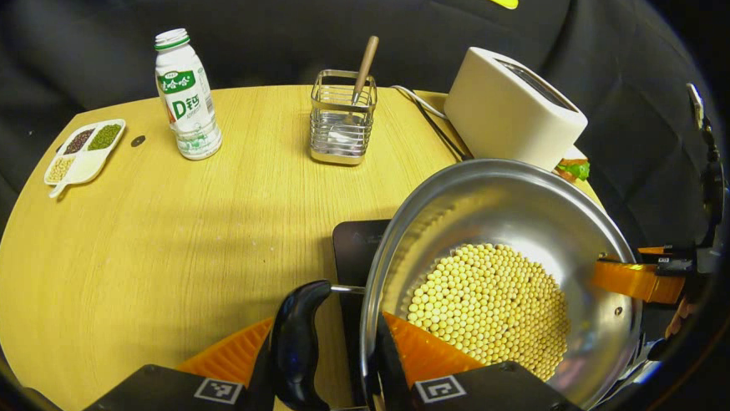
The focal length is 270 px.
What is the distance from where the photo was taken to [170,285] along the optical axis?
20.1 centimetres

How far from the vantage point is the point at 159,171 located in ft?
0.931

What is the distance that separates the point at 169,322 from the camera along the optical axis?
177 millimetres

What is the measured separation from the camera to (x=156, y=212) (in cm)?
24.6

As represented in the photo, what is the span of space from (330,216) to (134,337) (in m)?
0.259

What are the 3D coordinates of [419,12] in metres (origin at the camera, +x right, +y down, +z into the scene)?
(0.134, -0.442, 0.407)

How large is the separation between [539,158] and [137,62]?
74.6 centimetres

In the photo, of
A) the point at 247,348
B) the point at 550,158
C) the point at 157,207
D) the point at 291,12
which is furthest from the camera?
the point at 291,12

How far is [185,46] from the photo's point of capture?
0.186 m

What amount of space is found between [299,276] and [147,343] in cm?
17.6

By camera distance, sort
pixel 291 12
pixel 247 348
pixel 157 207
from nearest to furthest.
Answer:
pixel 247 348 < pixel 157 207 < pixel 291 12

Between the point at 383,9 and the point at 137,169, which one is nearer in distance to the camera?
the point at 137,169

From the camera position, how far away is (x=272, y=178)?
1.015 feet

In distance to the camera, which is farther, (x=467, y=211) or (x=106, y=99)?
(x=106, y=99)

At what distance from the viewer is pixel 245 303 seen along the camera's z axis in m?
0.211

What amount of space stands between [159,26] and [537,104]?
25.58 inches

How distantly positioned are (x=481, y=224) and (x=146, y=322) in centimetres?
33.1

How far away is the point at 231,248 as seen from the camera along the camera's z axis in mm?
242

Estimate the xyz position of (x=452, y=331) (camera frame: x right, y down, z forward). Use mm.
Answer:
(68, 105, 172)

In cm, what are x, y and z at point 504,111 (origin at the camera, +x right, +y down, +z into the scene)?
(19.4, -13.9, 30.7)

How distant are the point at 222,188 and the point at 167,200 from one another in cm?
7.5

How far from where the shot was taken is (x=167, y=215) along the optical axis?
0.247m

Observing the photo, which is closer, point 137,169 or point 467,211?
point 467,211
